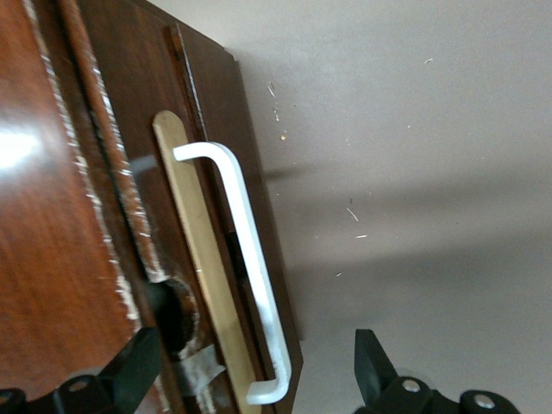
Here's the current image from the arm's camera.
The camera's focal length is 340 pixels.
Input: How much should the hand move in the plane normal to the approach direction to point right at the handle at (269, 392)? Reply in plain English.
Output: Getting the TCP in line with the handle at (269, 392) takes 5mm right and 54mm down.
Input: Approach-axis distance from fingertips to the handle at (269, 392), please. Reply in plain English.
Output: Counting only the direction the gripper points, the handle at (269, 392) is ahead of the jaw tips by 37mm.
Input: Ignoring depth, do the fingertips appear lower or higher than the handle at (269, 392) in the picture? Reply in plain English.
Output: In the picture, the fingertips appear higher than the handle at (269, 392).
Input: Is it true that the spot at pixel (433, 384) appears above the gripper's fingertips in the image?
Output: No.
